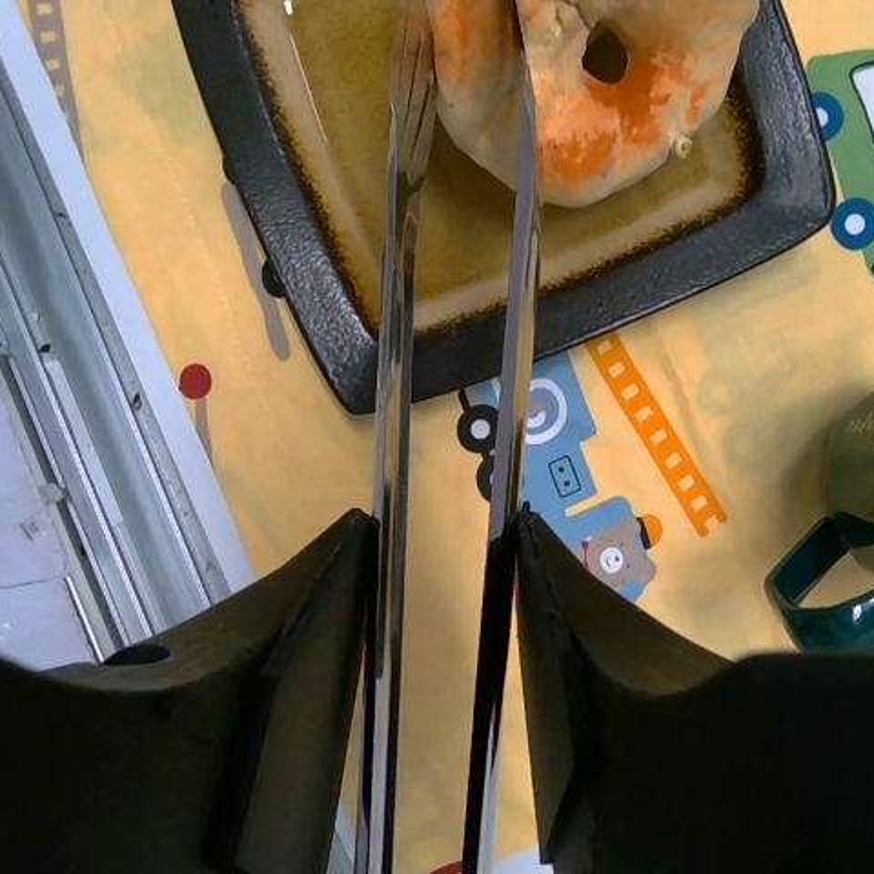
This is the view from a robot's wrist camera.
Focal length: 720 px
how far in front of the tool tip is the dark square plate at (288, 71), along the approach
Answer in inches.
7.8 inches.

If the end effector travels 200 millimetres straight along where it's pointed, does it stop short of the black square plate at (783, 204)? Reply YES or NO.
NO.

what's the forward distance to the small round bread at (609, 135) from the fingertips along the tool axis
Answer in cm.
12.0 centimetres.

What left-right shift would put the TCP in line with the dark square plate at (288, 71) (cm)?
6.5 centimetres to the left.

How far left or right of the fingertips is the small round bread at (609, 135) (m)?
0.045 metres to the right.

